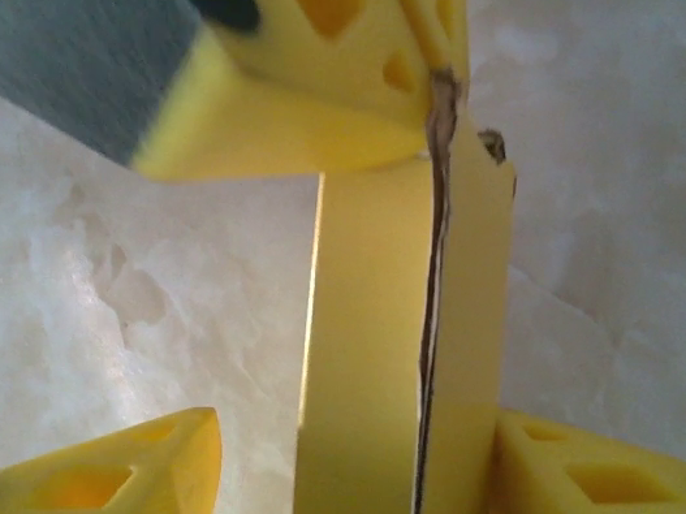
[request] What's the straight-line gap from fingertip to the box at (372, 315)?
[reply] My estimate: 2.9 centimeters.
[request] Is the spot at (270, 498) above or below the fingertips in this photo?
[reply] In the photo, the spot at (270, 498) is below the fingertips.
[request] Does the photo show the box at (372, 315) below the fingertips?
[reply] No.
